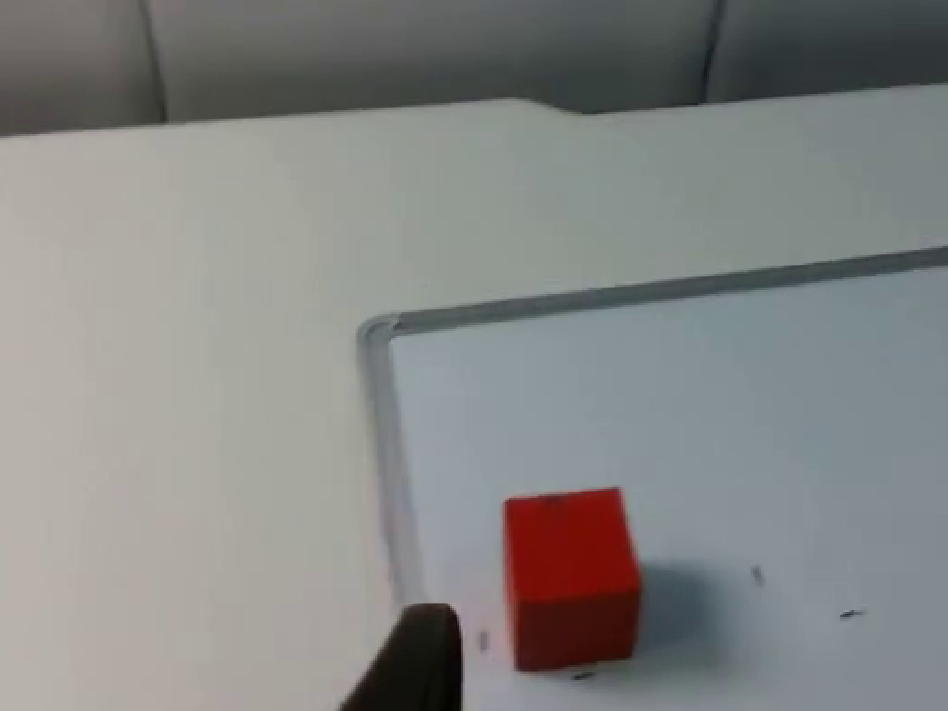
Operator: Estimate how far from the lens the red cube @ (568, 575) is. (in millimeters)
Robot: Close to 431 millimeters.
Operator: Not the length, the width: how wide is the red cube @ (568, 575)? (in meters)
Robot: I'd say 0.052 meters.
